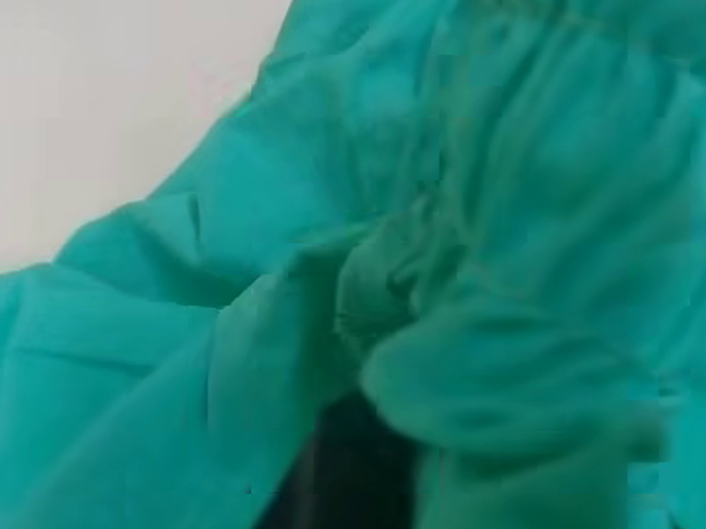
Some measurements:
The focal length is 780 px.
Q: Give me the range from the camera to point (628, 355). Measure in meters. Roughly is fine.
A: approximately 0.06 m
Q: Estimate the distance between the camera and point (424, 296). Measure in meters. Roughly is fine.
A: approximately 0.07 m
Q: Distance from camera: which is greater, point (22, 245) or point (544, 114)?
A: point (22, 245)
Q: What is the true 3D distance from point (379, 253) to point (22, 245)? Measure in meters. Roughly is fine.
A: approximately 0.14 m
Q: which is deeper point (379, 253) or point (102, 271)
A: point (102, 271)
